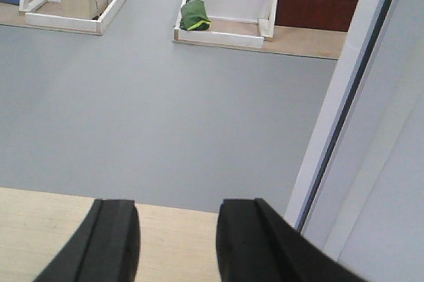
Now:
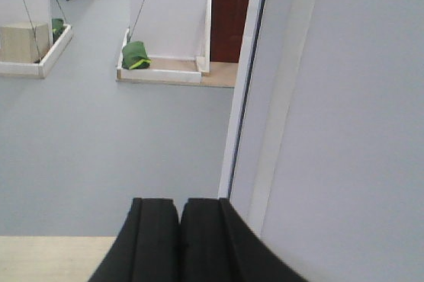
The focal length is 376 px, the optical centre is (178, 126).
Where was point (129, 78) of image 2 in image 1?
[186, 40]
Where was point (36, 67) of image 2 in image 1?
[95, 23]
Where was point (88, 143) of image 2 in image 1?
[141, 108]
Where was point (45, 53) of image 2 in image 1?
[103, 9]
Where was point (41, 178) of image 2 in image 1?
[94, 141]
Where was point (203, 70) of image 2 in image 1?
[266, 35]
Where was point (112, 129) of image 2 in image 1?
[166, 95]
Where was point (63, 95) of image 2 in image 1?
[119, 55]
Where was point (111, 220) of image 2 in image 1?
[161, 192]
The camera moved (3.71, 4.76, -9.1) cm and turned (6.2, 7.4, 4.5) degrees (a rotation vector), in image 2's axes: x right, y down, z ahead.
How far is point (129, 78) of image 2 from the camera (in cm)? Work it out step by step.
In image 1: (186, 40)
Lens distortion: small
Corrected for the turn = (186, 40) rotated by (-6.2, -7.4, -4.5) degrees = (132, 83)
Parallax in y = 83 - 78 = 5 px, too small to triangulate
Depth ≈ 270.0 cm
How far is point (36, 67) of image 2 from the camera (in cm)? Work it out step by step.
In image 1: (95, 23)
Lens distortion: small
Corrected for the turn = (95, 23) rotated by (-6.2, -7.4, -4.5) degrees = (38, 71)
Parallax in y = 71 - 67 = 4 px, too small to triangulate
Depth ≈ 260.3 cm
